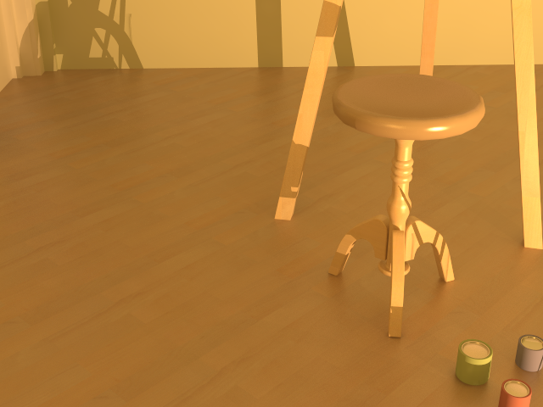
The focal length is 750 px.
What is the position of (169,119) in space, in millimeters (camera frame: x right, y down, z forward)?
(-425, -348, 3116)

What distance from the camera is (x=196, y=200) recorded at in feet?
8.09

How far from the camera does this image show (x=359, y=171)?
8.73 ft

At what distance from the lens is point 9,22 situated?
349cm

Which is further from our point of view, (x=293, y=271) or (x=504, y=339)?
(x=293, y=271)

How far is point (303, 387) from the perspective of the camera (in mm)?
1664

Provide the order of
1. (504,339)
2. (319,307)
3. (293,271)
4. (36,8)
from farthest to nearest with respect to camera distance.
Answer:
1. (36,8)
2. (293,271)
3. (319,307)
4. (504,339)

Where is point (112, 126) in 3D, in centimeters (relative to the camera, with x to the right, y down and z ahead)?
(-65, -31, 305)

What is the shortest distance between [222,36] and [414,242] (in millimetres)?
2085

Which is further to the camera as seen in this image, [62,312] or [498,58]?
[498,58]

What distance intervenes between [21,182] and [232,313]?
42.5 inches

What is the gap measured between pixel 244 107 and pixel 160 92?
17.1 inches

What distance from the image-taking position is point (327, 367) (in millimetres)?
1725

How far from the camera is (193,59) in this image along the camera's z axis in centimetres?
374

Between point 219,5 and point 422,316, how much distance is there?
2.22m

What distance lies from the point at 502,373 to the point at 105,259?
3.61 feet

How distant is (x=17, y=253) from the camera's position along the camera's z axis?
2166 millimetres

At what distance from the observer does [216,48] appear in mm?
3718

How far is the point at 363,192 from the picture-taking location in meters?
2.52

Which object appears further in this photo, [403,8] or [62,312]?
[403,8]

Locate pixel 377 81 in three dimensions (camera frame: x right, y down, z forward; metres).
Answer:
(0.26, -0.30, 1.84)

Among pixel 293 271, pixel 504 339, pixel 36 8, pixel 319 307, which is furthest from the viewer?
pixel 36 8

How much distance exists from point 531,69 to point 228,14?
1.92 m
